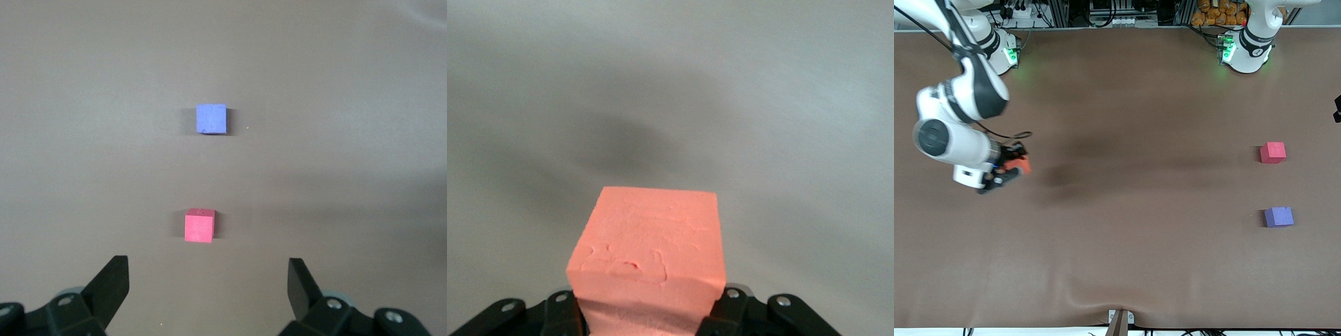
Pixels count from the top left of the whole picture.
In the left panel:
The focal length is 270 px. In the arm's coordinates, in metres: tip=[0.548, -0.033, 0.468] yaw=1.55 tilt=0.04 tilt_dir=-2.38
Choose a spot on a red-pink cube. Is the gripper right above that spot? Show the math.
Red-pink cube: pixel (200, 226)
Spot straight below the gripper: (226, 185)
Gap right in the picture ≈ -0.057 m
Gap up in the picture ≈ -0.083 m
Picture right, in the arm's axes = (cos(yaw), sin(yaw)) = (cos(1.55), sin(1.55)) = (0.021, 1.000)
Picture up, in the arm's axes = (-sin(yaw), cos(yaw)) = (-1.000, 0.021)
Move = gap right × picture right + gap up × picture up = -0.057 × (0.021, 1.000) + (-0.083) × (-1.000, 0.021) = (0.082, -0.059) m
Target = tip + move = (0.548, -0.033) + (0.082, -0.059) = (0.630, -0.092) m
Length of the move = √(0.082² + (-0.059)²) = 0.101 m
Lined up (within 0.02 m)? 0.101 ≥ 0.02, so no
